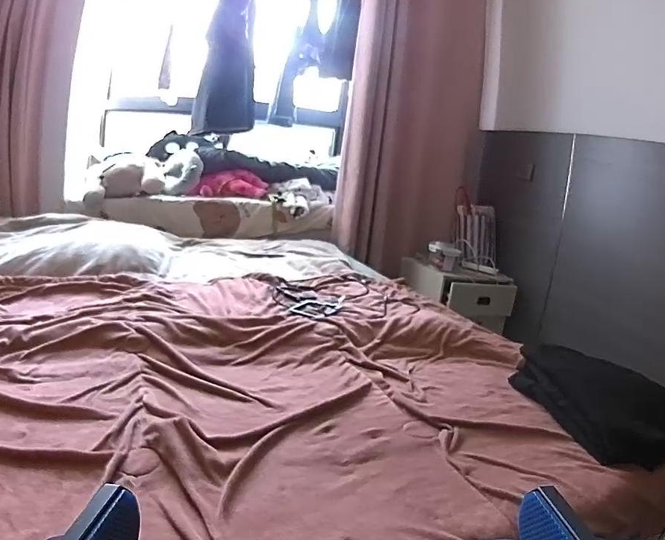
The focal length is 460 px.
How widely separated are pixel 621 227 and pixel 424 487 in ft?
5.012

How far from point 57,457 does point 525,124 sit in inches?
88.13

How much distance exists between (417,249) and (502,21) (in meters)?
1.408

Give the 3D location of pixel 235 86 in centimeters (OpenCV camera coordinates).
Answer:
(-49.6, -98.0, 225.3)

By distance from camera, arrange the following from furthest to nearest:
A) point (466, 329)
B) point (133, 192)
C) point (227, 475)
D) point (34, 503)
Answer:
1. point (133, 192)
2. point (466, 329)
3. point (227, 475)
4. point (34, 503)

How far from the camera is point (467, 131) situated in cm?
223.4

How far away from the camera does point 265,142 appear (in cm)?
261.4

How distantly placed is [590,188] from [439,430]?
153.0 centimetres

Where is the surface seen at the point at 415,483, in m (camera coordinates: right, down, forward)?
(0.093, 0.233, 0.461)

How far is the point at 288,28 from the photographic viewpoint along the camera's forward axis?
92.87 inches

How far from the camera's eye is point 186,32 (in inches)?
92.24

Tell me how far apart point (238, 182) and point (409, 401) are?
168.1 cm

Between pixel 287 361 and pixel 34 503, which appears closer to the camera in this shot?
pixel 34 503

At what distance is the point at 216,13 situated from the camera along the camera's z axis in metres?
2.112

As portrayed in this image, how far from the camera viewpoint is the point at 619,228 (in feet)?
5.014

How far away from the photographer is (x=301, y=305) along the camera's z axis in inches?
41.86

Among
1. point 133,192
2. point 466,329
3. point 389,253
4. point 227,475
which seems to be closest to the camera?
point 227,475

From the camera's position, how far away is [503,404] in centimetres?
68.5

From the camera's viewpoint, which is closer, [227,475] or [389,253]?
[227,475]

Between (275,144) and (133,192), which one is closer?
(133,192)

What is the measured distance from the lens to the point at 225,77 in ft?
7.254

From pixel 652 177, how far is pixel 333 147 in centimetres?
202.6

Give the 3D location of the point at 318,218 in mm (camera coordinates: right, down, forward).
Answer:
(-65, -238, 2126)
